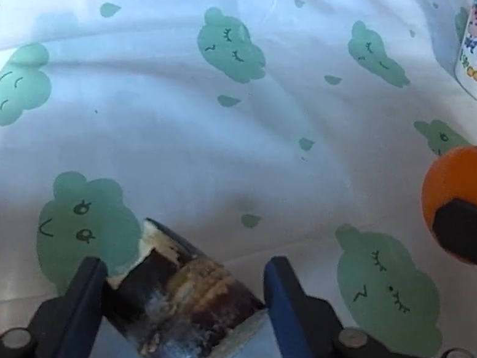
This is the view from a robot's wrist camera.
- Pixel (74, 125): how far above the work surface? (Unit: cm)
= 0
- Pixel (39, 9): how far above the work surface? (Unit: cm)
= 3
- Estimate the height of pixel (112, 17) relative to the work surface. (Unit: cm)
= 2
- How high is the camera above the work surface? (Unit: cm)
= 13
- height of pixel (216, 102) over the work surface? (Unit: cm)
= 0
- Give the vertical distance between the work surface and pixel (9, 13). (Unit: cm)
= 3
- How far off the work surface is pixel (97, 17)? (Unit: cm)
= 2
